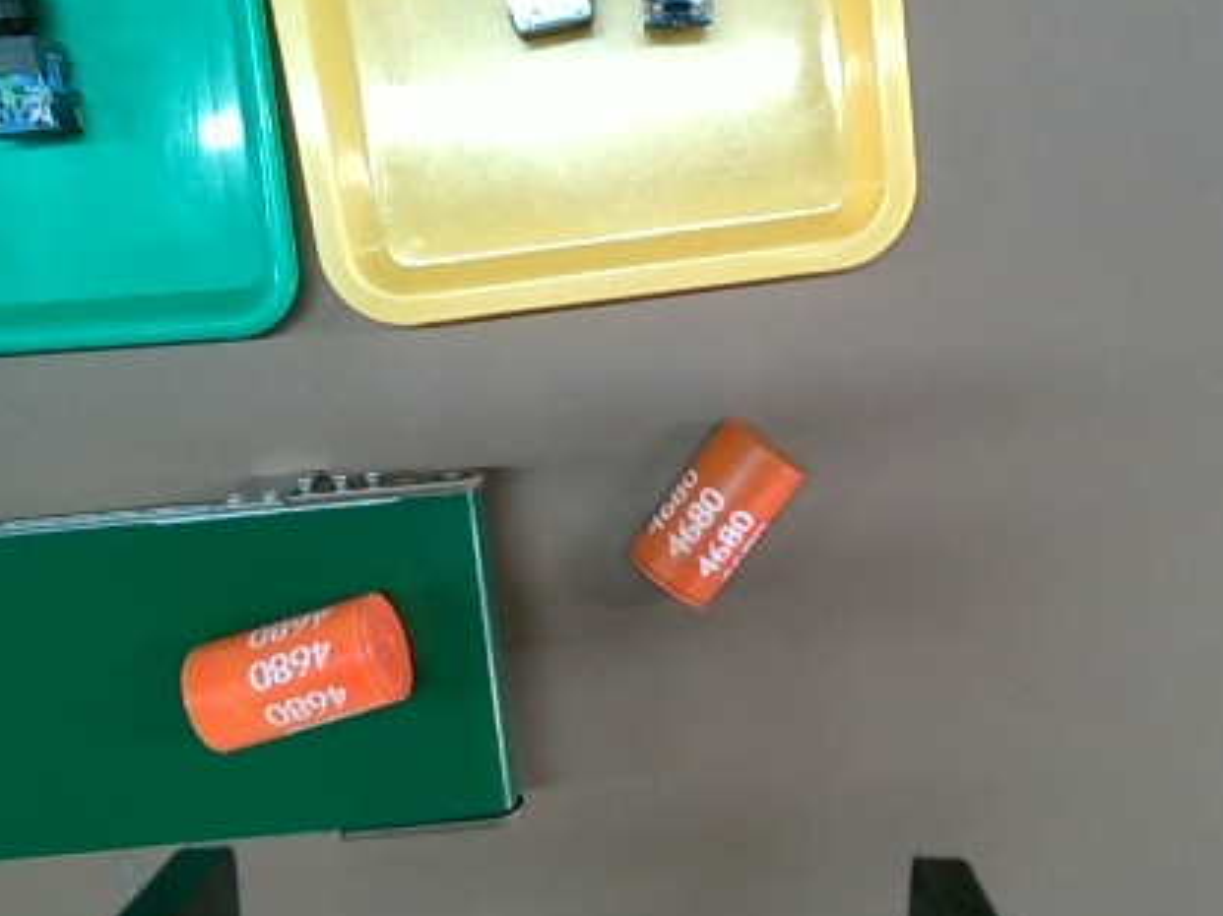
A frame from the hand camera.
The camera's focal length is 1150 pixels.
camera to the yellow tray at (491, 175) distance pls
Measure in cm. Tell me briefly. The distance between the lens and the yellow tray at (491, 175) is 52.3 centimetres.
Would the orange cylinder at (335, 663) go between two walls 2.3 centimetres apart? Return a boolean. false
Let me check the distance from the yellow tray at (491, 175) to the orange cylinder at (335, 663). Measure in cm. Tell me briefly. The yellow tray at (491, 175) and the orange cylinder at (335, 663) are 22.8 centimetres apart.
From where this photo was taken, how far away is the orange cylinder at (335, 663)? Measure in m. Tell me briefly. The orange cylinder at (335, 663) has a depth from the camera of 0.471 metres.
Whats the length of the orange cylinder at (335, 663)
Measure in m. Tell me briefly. Along its longest axis, the orange cylinder at (335, 663) measures 0.094 metres.
